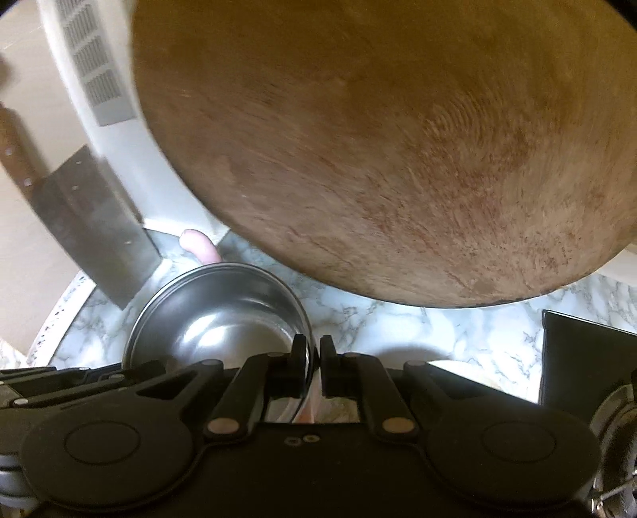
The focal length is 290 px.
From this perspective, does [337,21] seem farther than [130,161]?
No

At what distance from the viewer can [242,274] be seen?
17.8cm

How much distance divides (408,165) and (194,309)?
16.2cm

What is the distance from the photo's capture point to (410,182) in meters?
0.170

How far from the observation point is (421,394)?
0.073 meters

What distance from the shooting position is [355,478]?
0.140ft

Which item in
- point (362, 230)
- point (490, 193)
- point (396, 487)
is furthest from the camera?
point (362, 230)

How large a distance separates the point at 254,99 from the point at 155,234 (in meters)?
0.261

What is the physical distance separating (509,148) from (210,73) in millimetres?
174

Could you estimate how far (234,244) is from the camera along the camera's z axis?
1.074ft

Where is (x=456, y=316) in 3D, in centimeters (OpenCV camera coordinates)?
(14.5, 4.6, 27.2)

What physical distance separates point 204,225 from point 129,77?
17.5cm

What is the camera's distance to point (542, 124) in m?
0.105

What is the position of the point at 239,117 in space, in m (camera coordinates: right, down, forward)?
(-0.045, -0.095, 0.162)

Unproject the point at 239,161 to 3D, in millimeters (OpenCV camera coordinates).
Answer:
(-51, -77, 194)

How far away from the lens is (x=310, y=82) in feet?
0.436

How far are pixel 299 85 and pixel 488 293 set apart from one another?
224 millimetres

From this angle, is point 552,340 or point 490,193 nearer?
point 490,193

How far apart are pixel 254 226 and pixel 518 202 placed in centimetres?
20.6

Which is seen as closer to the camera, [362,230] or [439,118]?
[439,118]

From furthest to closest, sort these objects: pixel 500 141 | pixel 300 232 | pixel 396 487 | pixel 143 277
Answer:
pixel 143 277 > pixel 300 232 > pixel 500 141 > pixel 396 487

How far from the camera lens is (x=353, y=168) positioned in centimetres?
17.5

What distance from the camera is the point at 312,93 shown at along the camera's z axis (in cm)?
13.9
